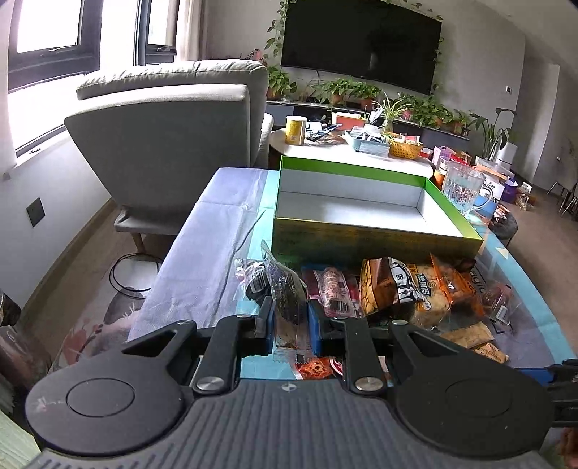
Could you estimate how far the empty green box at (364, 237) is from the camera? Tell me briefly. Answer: It's about 292 millimeters away.
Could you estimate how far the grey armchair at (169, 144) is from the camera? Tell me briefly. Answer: It's about 659 millimeters away.
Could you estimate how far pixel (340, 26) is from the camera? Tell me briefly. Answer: It's about 1952 millimeters away.
